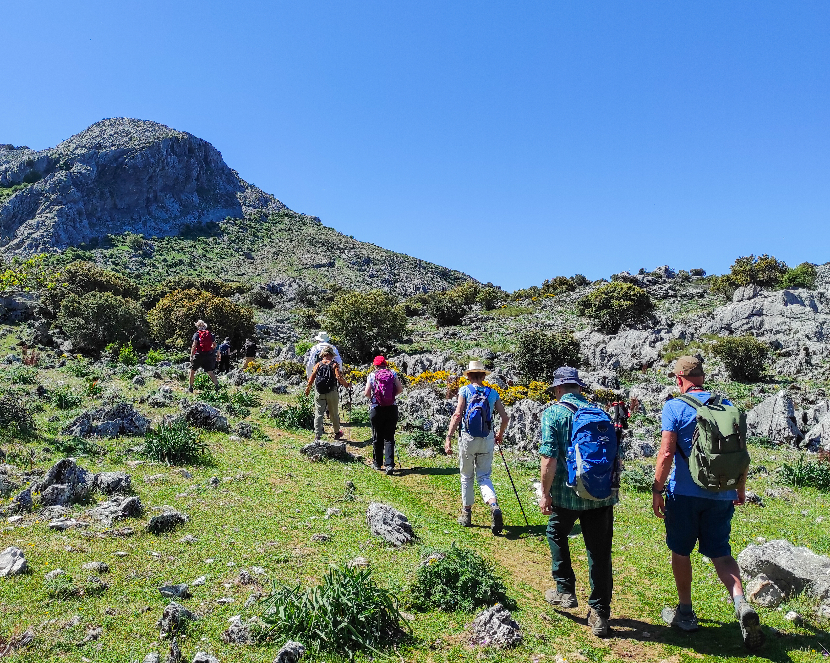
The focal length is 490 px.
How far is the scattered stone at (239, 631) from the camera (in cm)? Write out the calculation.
Opposite edges: (221, 637), (252, 638)
Physical size ≈ 23.1 cm
Apparent size = sqrt((252 - 221)^2 + (638 - 637)^2) = 31 px
Distance = focal length * physical size / apparent size = 490 * 23.1 / 31 = 365.1 cm
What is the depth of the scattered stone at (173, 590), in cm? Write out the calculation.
Opposite edges: (158, 590), (189, 590)
Physical size ≈ 26.5 cm
Apparent size = 189 - 158 = 31 px
Distance = focal length * physical size / apparent size = 490 * 26.5 / 31 = 418.9 cm
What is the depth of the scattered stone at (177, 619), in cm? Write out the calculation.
Opposite edges: (160, 636), (195, 614)
Physical size ≈ 31.6 cm
Apparent size = sqrt((195 - 160)^2 + (636 - 614)^2) = 41 px
Distance = focal length * physical size / apparent size = 490 * 31.6 / 41 = 377.7 cm
